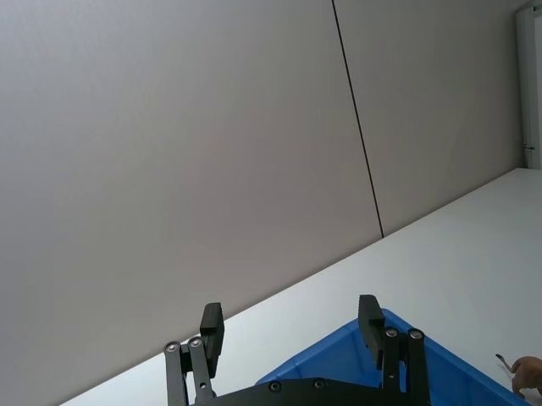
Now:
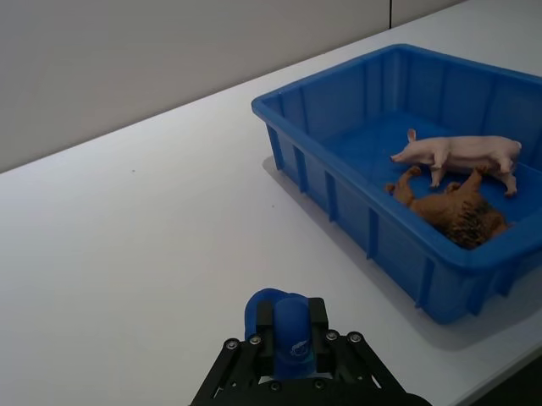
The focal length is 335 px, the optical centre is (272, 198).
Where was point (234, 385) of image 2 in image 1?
on the gripper
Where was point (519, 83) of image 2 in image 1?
[487, 389]
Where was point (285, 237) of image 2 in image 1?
out of view
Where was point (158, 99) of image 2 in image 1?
[179, 331]
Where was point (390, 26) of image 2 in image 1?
[383, 235]
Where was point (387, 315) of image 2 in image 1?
out of view
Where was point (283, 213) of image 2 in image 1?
out of view
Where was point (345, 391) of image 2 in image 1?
on the gripper
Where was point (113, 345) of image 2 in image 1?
out of view
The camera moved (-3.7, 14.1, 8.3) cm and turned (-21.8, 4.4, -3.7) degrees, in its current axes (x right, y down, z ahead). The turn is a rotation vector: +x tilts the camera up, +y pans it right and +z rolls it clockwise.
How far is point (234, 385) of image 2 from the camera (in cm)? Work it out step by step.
In image 1: it moves with the camera, so can't triangulate
Estimated depth: about 12.8 cm
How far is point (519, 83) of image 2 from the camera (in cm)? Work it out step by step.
In image 1: (487, 389)
Lens distortion: small
With the camera's turn undone = (487, 389) rotated by (21.8, -4.4, 3.7) degrees = (422, 250)
Parallax in y = 250 - 83 = 167 px
Pixels from centre = 250 - 198 = 52 px
Depth = (focal length * move down - pixels from centre * move ahead) / parallax = (335 * 14.1 - 52 * 8.3) / 167 = (4723.5 - 431.6) / 167 = 4291.9 / 167 = 25.7 cm
